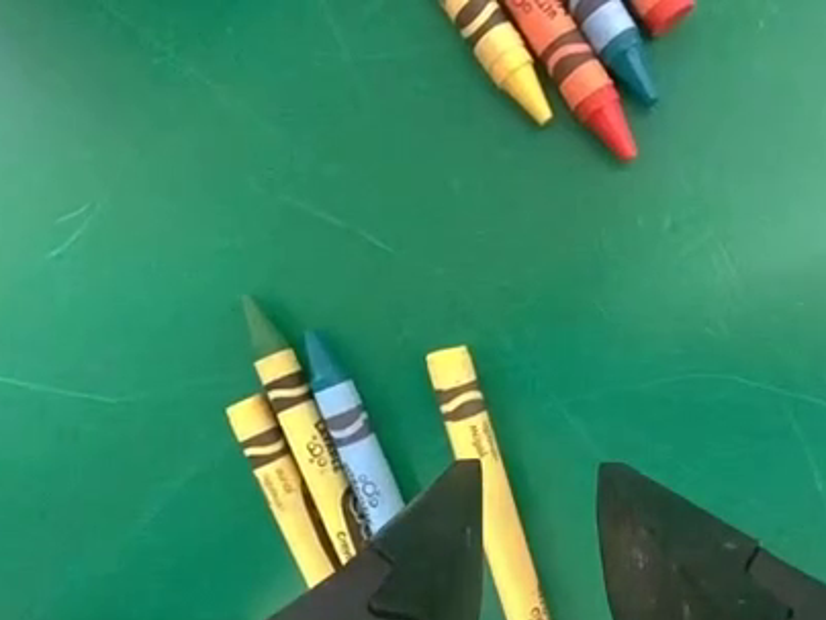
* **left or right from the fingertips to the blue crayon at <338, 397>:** Left.
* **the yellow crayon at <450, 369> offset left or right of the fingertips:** 0.6 in to the left.
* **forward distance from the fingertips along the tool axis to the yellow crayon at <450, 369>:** 1.0 in.
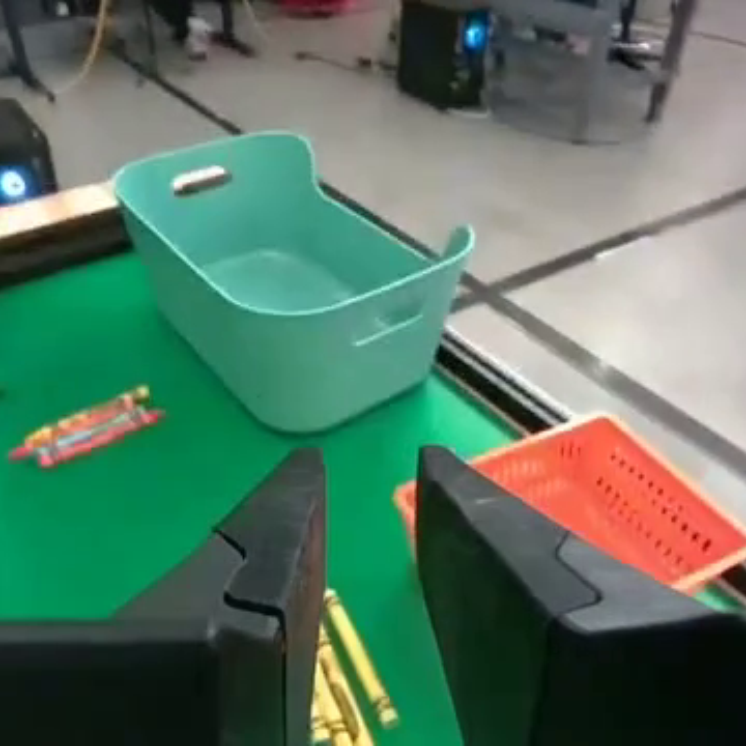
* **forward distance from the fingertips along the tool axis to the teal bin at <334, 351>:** 11.8 in.
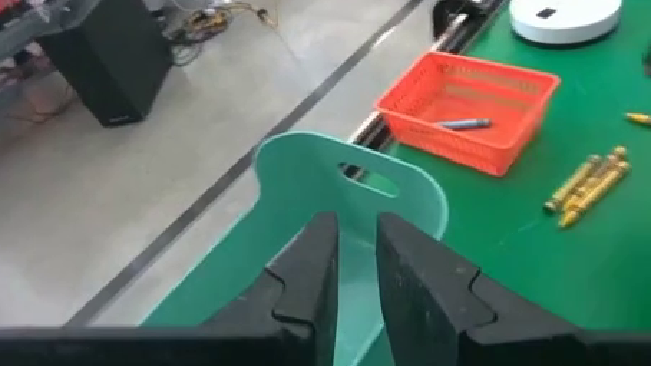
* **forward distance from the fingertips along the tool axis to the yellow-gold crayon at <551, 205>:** 10.8 in.
